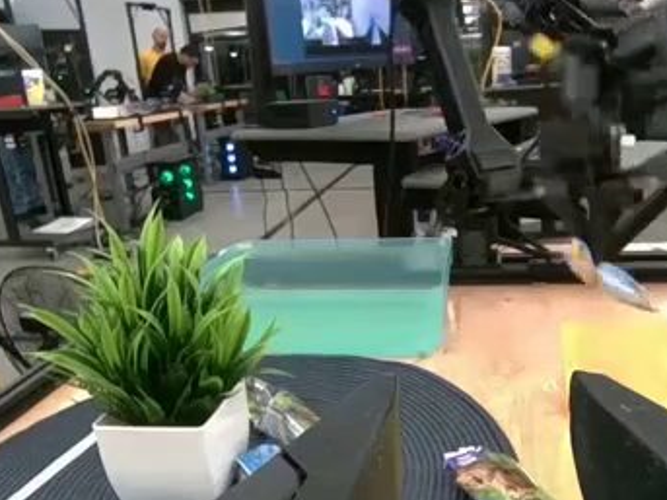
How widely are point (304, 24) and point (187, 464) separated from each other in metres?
1.114

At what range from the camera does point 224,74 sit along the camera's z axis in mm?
4892

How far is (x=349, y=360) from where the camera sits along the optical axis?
1.909ft

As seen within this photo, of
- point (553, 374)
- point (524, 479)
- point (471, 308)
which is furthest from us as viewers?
point (471, 308)

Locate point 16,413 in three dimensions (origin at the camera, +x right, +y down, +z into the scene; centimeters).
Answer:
(-25.3, 13.3, 53.9)

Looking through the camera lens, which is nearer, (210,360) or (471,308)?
(210,360)

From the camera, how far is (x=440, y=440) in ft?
1.445

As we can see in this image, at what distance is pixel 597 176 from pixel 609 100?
0.224ft

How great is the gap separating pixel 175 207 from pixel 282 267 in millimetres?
3895

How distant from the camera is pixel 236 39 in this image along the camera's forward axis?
4.819 m

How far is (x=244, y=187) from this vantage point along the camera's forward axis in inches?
206.80

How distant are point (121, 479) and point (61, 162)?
4151 millimetres

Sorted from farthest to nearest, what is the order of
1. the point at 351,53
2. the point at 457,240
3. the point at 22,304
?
the point at 22,304 > the point at 351,53 > the point at 457,240

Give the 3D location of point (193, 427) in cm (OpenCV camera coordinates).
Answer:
(-8.0, 10.3, 37.6)

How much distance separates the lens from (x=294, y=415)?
0.455 metres

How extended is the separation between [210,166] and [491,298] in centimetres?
460.5

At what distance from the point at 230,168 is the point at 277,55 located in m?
3.902

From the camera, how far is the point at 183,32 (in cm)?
529.7

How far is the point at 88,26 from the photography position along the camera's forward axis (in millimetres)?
5112

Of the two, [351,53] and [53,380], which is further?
[351,53]

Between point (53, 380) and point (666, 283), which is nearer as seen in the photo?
point (53, 380)

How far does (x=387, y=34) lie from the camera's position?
162.5 cm

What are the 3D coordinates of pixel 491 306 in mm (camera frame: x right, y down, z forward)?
(178, 63, 689)
